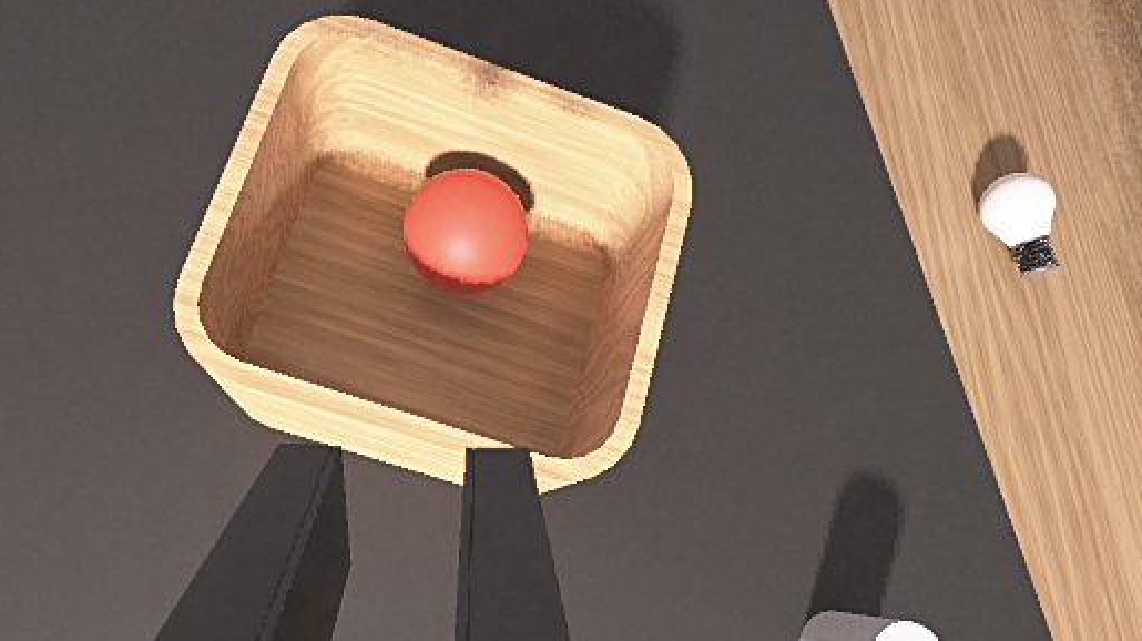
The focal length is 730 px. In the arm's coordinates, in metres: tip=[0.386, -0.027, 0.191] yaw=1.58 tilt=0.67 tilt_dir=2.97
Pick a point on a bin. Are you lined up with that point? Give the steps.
Bin: pixel (353, 289)
Where the gripper would land if lowered straight down: (384, 531)
Offset right in the picture ~ -0.015 m
Offset up in the picture ~ 0.085 m
Picture right, in the arm's axes = (cos(yaw), sin(yaw)) = (cos(1.58), sin(1.58)) = (-0.009, 1.000)
Picture up, in the arm's axes = (-sin(yaw), cos(yaw)) = (-1.000, -0.009)
Move = offset right * picture right + offset up * picture up = -0.015 * (-0.009, 1.000) + 0.085 * (-1.000, -0.009) = (-0.085, -0.016) m
Goal = tip + move = (0.386, -0.027) + (-0.085, -0.016) = (0.301, -0.043) m
Distance to move = sqrt((-0.085)**2 + (-0.016)**2) = 0.086 m
Lined up (within 0.02 m)? 0.086 >= 0.02, so no
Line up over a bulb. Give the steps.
Bulb: pixel (1021, 220)
Where the gripper would land if lowered straight down: (384, 531)
Offset right in the picture ~ 0.252 m
Offset up in the picture ~ 0.130 m
Picture right, in the arm's axes = (cos(yaw), sin(yaw)) = (cos(1.58), sin(1.58)) = (-0.009, 1.000)
Picture up, in the arm's axes = (-sin(yaw), cos(yaw)) = (-1.000, -0.009)
Move = offset right * picture right + offset up * picture up = 0.252 * (-0.009, 1.000) + 0.130 * (-1.000, -0.009) = (-0.132, 0.251) m
Goal = tip + move = (0.386, -0.027) + (-0.132, 0.251) = (0.254, 0.224) m
Distance to move = sqrt((-0.132)**2 + 0.251**2) = 0.284 m
Lined up before the move (within 0.02 m)? 0.284 >= 0.02, so no
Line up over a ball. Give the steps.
Ball: pixel (464, 231)
Where the gripper would land if lowered straight down: (384, 531)
Offset right in the picture ~ 0.020 m
Offset up in the picture ~ 0.093 m
Picture right, in the arm's axes = (cos(yaw), sin(yaw)) = (cos(1.58), sin(1.58)) = (-0.009, 1.000)
Picture up, in the arm's axes = (-sin(yaw), cos(yaw)) = (-1.000, -0.009)
Move = offset right * picture right + offset up * picture up = 0.020 * (-0.009, 1.000) + 0.093 * (-1.000, -0.009) = (-0.093, 0.019) m
Goal = tip + move = (0.386, -0.027) + (-0.093, 0.019) = (0.293, -0.008) m
Distance to move = sqrt((-0.093)**2 + 0.019**2) = 0.095 m
Lined up before the move (within 0.02 m)? 0.095 >= 0.02, so no
